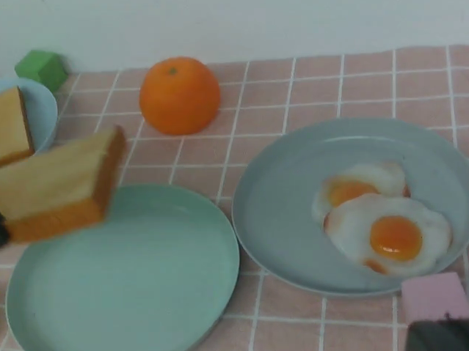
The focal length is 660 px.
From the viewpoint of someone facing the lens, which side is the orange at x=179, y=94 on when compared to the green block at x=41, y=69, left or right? left
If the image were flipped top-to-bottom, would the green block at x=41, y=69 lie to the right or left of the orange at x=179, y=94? left
